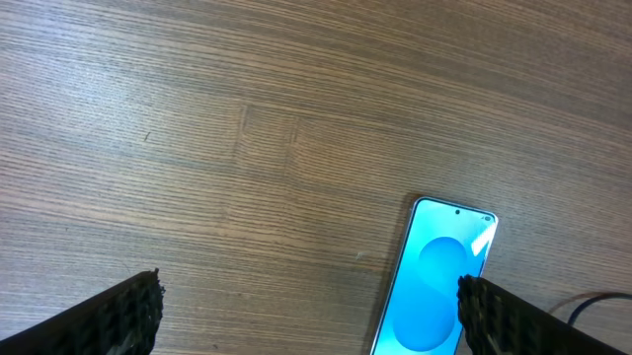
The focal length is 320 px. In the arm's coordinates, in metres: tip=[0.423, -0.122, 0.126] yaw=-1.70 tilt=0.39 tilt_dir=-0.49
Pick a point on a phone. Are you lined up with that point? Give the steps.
Phone: pixel (450, 232)
Going straight down, the gripper lands at: (287, 207)
Gap right in the image: about 0.126 m
Gap up in the image: about -0.020 m
Image right, in the arm's axes = (cos(yaw), sin(yaw)) = (cos(-1.70), sin(-1.70)) = (-0.129, -0.992)
Image up, in the arm's axes = (-sin(yaw), cos(yaw)) = (0.992, -0.129)
Move = gap right * image right + gap up * image up = 0.126 * (-0.129, -0.992) + (-0.020) * (0.992, -0.129) = (-0.036, -0.122) m
Target = tip + move = (0.423, -0.122) + (-0.036, -0.122) = (0.387, -0.244) m
Length of the move = sqrt((-0.036)^2 + (-0.122)^2) = 0.127 m
Lined up (within 0.02 m)? 0.127 >= 0.02, so no
